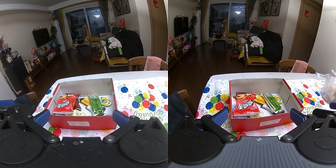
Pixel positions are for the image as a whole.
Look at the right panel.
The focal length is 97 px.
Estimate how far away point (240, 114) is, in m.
0.355
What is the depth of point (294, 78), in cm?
73.9
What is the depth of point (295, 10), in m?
1.610
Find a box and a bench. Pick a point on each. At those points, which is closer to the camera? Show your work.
Box: at (260, 123), depth ≈ 33.0 cm
Bench: at (305, 90), depth ≈ 62.9 cm
Depths: 33.0 < 62.9
Closer: box
